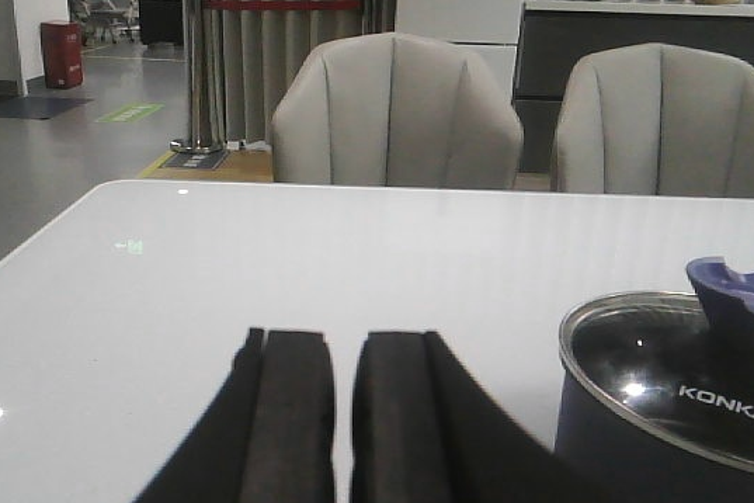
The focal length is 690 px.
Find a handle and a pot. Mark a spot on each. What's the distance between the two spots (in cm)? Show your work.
Handle: pixel (749, 308), depth: about 31.1 cm
Pot: pixel (677, 417), depth: about 30.1 cm
Offset across the image: about 5.9 cm
Depth offset = 31.1 - 30.1 = 1.0 cm
Total distance = sqrt(offset across the image^2 + depth offset^2) = sqrt(5.9^2 + 1.0^2) = 6.0 cm
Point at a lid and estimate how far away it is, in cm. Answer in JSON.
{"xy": [699, 378], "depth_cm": 31.7}
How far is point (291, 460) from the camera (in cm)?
8.3
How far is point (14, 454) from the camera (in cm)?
40.2
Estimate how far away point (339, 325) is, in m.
0.561
